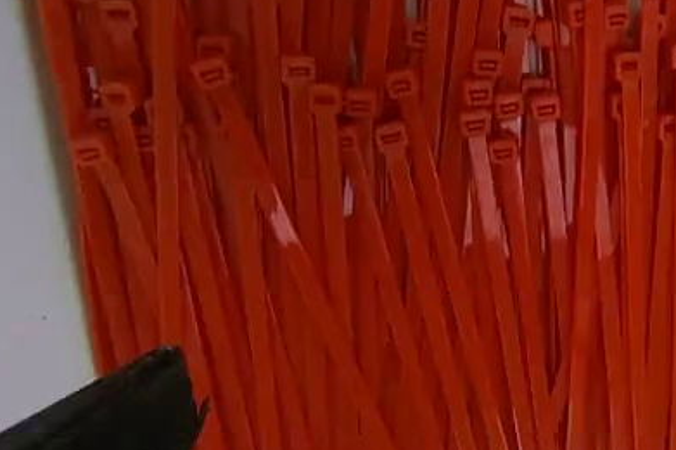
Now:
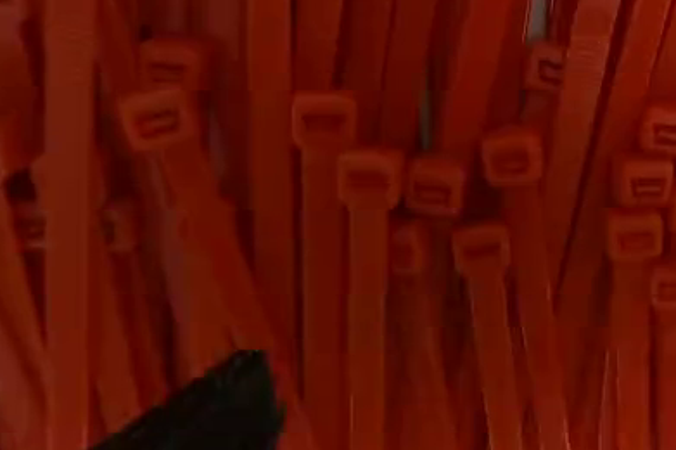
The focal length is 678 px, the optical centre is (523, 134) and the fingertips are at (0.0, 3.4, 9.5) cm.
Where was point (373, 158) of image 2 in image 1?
[326, 87]
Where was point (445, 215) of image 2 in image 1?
[367, 116]
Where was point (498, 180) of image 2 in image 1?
[395, 96]
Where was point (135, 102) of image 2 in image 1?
[199, 66]
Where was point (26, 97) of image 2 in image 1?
[138, 69]
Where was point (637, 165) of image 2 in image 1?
[472, 83]
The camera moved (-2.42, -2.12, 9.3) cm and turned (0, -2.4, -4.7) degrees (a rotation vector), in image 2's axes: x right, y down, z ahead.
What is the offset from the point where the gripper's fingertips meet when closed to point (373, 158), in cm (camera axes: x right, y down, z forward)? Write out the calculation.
Same point in image 1: (326, 87)
Lens distortion: small
Corrected for the turn = (326, 87) rotated by (0, 2.4, 4.7) degrees = (361, 73)
Disparity in y = 73 - 158 = -85 px
Pixels from centre = 73 - 134 = -61 px
Depth = (focal length * move down - pixels from centre * move ahead) / disparity = (678 * (-2.12) - (-61) * 9.3) / (-85) = (-1437.36 - (-567.3)) / (-85) = -870.06 / (-85) = 10.2 cm
Right of the camera = (x - centre x) * depth / focal length = (373 - 523) * 10.2 / 678 = -2.3 cm
Down from the camera = (y - centre y) * depth / focal length = (158 - 134) * 10.2 / 678 = 0.4 cm
From the fingertips = (right, down, depth) - fingertips = (-2.3, 0.4, 10.2) - (0.0, 3.4, 9.5) = (-2.3, -3.0, 0.7) cm
Would closing now pinch that exact spot? no
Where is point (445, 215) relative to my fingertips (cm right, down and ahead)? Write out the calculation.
Same point in image 1: (367, 116)
Lens distortion: small
Corrected for the turn = (367, 116) rotated by (0, 2.4, 4.7) degrees = (399, 105)
Disparity in y = 105 - 215 = -110 px
Pixels from centre = 105 - 134 = -29 px
Depth = (focal length * move down - pixels from centre * move ahead) / disparity = (678 * (-2.12) - (-29) * 9.3) / (-110) = (-1437.36 - (-269.7)) / (-110) = -1167.66 / (-110) = 10.6 cm
Right of the camera = (x - centre x) * depth / focal length = (445 - 523) * 10.6 / 678 = -1.2 cm
Down from the camera = (y - centre y) * depth / focal length = (215 - 134) * 10.6 / 678 = 1.3 cm
From the fingertips = (right, down, depth) - fingertips = (-1.2, 1.3, 10.6) - (0.0, 3.4, 9.5) = (-1.2, -2.1, 1.1) cm
Would closing now pinch that exact spot? no
